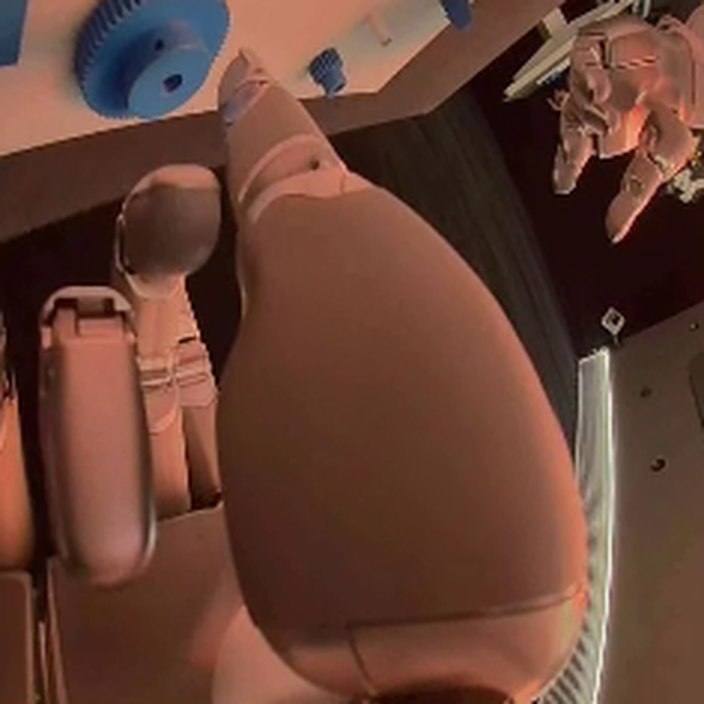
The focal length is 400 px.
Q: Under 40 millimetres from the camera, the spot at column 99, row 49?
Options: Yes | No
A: No
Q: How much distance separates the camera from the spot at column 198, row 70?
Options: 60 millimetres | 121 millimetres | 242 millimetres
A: 121 millimetres
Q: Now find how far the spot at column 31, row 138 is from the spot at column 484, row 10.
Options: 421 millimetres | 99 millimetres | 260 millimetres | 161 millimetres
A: 421 millimetres
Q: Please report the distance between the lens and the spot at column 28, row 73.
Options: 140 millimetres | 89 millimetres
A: 89 millimetres
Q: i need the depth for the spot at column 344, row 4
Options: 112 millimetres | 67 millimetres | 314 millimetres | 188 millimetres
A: 188 millimetres
